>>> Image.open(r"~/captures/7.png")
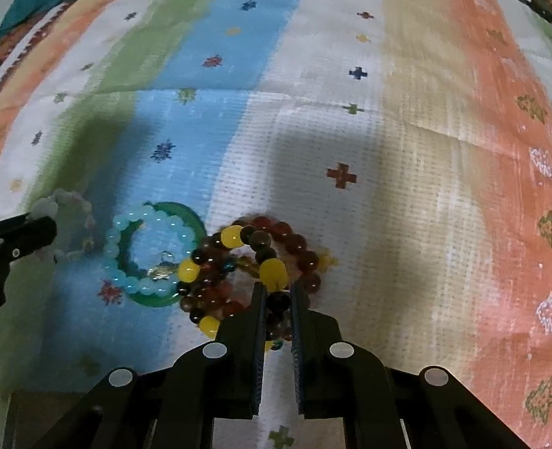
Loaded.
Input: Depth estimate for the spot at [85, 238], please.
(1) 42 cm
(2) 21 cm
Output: (2)
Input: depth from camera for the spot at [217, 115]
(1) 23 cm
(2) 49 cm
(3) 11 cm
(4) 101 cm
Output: (1)
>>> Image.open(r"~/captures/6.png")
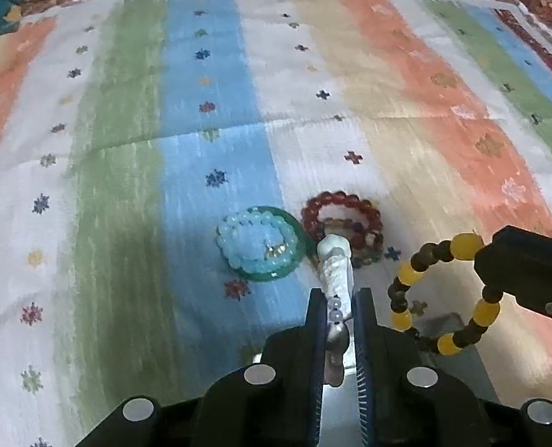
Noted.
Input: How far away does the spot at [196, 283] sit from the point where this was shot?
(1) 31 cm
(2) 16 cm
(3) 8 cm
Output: (1)
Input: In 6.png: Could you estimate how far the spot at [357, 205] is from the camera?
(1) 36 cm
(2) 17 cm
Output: (1)
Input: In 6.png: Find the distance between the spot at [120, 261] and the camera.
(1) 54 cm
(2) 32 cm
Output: (2)
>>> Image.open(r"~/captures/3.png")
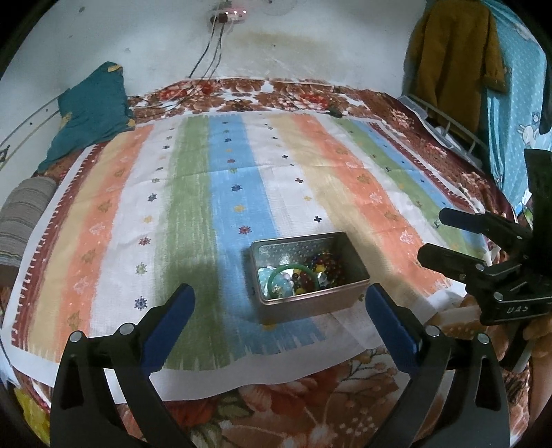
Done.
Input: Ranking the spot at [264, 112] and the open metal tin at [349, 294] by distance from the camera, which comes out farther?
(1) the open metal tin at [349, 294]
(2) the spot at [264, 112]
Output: (2)
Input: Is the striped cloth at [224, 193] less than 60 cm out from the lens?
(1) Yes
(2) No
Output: (1)
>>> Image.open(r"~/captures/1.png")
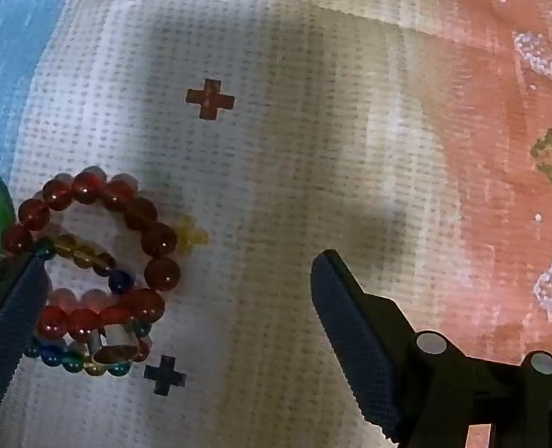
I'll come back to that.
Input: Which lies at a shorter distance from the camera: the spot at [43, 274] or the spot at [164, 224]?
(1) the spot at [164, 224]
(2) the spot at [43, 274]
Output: (2)
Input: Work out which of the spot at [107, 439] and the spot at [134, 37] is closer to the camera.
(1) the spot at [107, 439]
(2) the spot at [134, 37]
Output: (1)
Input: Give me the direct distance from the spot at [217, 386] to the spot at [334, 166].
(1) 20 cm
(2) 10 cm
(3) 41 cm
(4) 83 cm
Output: (2)
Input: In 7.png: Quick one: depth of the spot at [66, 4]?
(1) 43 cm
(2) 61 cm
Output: (1)
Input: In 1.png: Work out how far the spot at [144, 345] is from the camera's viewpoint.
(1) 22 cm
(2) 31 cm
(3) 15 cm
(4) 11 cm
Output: (3)
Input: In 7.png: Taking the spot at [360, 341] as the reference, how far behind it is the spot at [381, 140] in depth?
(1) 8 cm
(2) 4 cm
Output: (2)
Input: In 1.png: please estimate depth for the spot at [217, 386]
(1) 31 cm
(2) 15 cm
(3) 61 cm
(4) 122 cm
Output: (2)
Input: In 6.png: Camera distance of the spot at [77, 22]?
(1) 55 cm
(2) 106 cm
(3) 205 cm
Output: (1)
